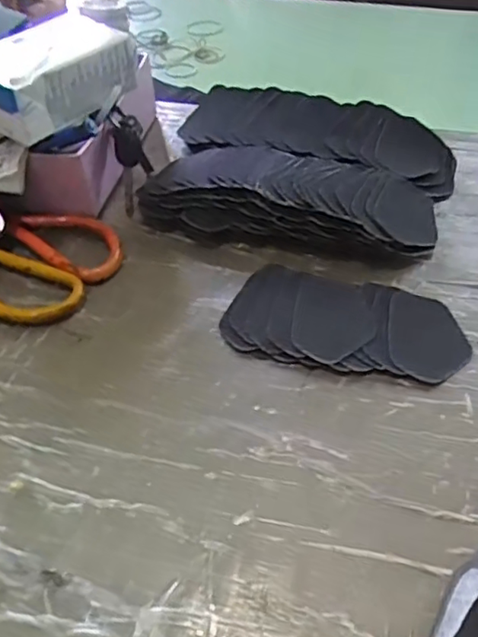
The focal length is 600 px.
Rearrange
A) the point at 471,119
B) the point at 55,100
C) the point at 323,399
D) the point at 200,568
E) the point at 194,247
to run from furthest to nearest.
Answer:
1. the point at 471,119
2. the point at 194,247
3. the point at 55,100
4. the point at 323,399
5. the point at 200,568

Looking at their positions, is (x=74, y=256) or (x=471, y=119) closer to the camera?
(x=74, y=256)

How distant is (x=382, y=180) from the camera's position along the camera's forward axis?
1.472 feet

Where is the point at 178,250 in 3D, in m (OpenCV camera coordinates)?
(-0.045, -0.051, 0.444)

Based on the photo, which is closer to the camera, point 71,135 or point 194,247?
point 71,135

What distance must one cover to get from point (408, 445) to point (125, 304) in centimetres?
20.5

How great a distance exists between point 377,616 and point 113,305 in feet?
0.81

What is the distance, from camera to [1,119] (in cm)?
39.3

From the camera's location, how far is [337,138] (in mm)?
477

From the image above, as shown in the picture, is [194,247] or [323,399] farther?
[194,247]

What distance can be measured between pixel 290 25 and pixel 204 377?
0.79 meters

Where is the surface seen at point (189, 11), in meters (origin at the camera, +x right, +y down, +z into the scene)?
(-0.072, -0.452, 0.868)

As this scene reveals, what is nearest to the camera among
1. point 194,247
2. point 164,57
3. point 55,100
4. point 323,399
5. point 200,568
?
point 200,568

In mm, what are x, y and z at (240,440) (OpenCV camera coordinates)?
(1, 68, 339)

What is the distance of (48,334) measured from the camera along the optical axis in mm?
391

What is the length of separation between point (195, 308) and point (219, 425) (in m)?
0.09

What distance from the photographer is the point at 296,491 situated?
0.32 metres

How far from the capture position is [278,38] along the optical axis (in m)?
1.00

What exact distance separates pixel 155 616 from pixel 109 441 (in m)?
0.10

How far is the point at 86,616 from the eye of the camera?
281 millimetres

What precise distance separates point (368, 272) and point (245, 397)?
137mm

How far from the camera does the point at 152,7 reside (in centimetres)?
81.9

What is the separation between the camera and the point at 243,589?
0.29 meters
